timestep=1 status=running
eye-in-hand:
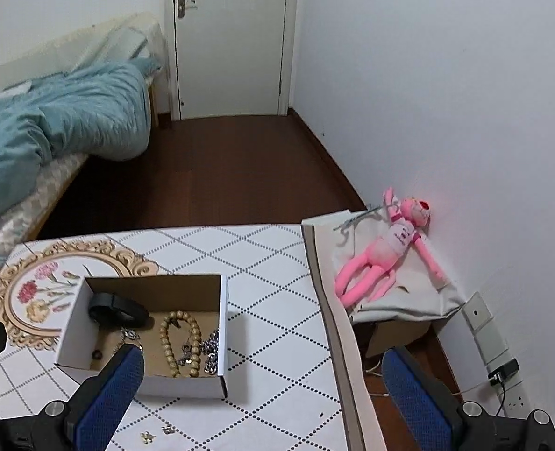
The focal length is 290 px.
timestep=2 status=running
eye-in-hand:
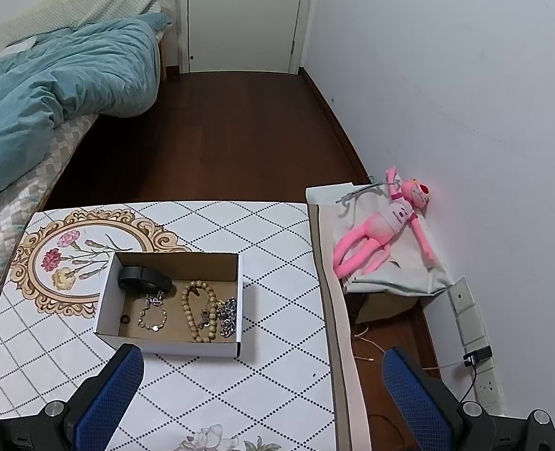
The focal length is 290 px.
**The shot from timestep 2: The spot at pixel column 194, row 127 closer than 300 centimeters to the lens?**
Yes

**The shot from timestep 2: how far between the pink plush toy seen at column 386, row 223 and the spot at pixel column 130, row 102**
The direct distance between the pink plush toy seen at column 386, row 223 and the spot at pixel column 130, row 102 works out to 101 centimeters.

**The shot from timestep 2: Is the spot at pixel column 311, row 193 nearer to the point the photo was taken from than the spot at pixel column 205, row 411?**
No

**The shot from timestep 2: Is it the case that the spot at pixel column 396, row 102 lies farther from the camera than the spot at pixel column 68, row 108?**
Yes

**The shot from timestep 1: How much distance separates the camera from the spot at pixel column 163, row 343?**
Along the camera's viewing axis, the spot at pixel column 163, row 343 is 30 centimeters out.

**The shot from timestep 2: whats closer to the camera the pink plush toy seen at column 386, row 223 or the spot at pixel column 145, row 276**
Of the pink plush toy seen at column 386, row 223 and the spot at pixel column 145, row 276, nearest the camera position is the spot at pixel column 145, row 276.

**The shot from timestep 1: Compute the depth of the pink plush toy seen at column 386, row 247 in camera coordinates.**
The pink plush toy seen at column 386, row 247 sits 77 centimeters from the camera.

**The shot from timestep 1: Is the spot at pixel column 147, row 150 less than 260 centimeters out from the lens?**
Yes

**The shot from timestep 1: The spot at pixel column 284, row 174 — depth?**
In camera coordinates, the spot at pixel column 284, row 174 has a depth of 153 centimeters.

